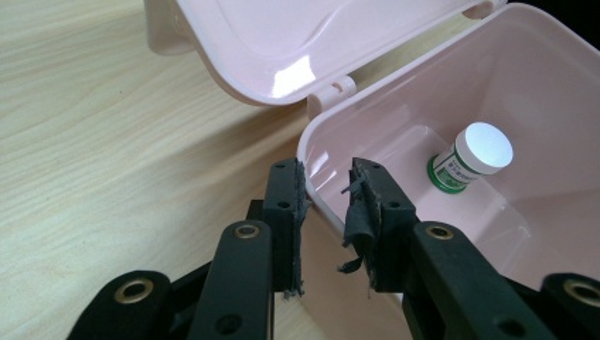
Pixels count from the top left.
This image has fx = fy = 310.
**Question:** check: width of the small white-capped bottle < 1 centimetre?
**Answer:** nope

**Question:** Estimate the camera's range to the small white-capped bottle. I need it in centimetres.
**Answer:** 22.8 centimetres

